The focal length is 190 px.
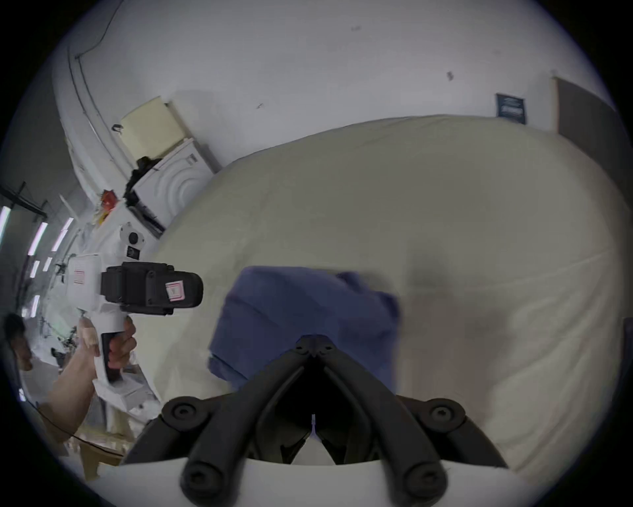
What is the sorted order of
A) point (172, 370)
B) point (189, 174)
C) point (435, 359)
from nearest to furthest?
point (435, 359)
point (172, 370)
point (189, 174)

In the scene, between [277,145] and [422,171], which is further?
[277,145]

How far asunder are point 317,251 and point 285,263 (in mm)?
55

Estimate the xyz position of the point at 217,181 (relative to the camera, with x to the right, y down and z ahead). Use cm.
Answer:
(-59.2, -43.3, 95.9)

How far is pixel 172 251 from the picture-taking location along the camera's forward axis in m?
0.557

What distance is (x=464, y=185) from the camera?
243mm

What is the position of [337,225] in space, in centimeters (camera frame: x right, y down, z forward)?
(3.3, -4.5, 29.4)

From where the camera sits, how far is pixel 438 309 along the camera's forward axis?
160 millimetres

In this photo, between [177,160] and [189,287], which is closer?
[189,287]

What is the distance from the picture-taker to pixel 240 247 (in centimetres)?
36.5

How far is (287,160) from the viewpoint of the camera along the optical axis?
2.107ft

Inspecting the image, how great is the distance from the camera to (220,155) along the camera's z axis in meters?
1.198

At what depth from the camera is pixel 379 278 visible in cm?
21.0

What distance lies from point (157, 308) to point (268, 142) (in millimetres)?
1140

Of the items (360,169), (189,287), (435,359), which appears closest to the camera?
(435,359)

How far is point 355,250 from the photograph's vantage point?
0.819ft

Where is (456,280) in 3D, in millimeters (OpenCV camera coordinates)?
(154, 29, 168)

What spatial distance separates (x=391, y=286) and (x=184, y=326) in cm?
36.7

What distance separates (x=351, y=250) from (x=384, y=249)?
44mm

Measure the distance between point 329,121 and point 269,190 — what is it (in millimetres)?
610

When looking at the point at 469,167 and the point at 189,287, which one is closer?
the point at 189,287

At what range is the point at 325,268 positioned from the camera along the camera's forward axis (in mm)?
250

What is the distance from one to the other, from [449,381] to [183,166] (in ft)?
4.961
